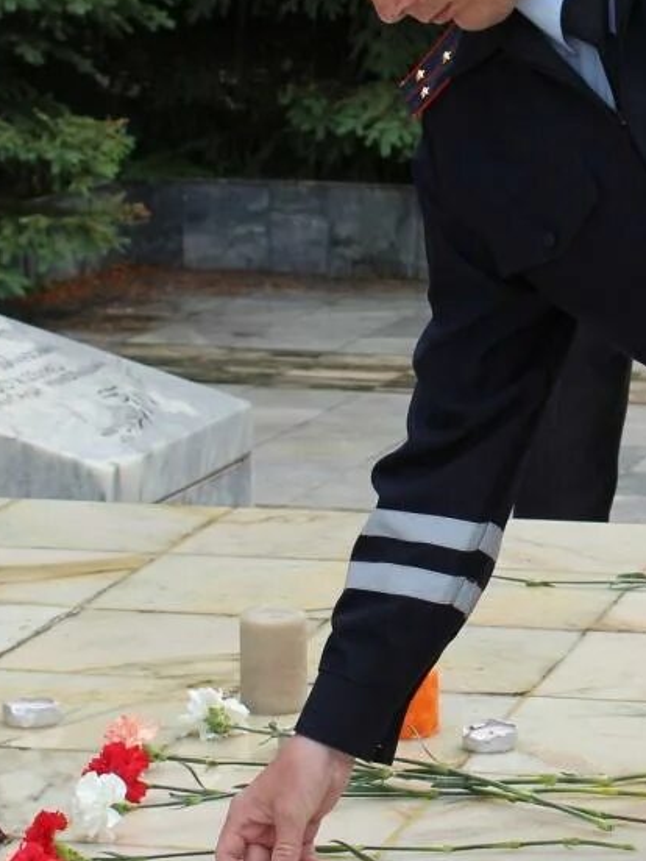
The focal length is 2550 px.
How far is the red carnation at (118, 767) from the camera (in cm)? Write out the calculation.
Opposite edges: (92, 756), (147, 792)
True size: about 7.7 cm
Apparent size = sqrt((147 - 92)^2 + (792 - 756)^2) = 66 px
Distance from the camera = focal length * true size / apparent size = 2550 * 7.7 / 66 = 297.5 cm
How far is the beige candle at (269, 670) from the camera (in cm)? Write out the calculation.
Opposite edges: (275, 609), (271, 717)
True size: about 15.1 cm
Apparent size = sqrt((275 - 271)^2 + (717 - 609)^2) = 108 px
Distance from the camera = focal length * true size / apparent size = 2550 * 15.1 / 108 = 356.5 cm
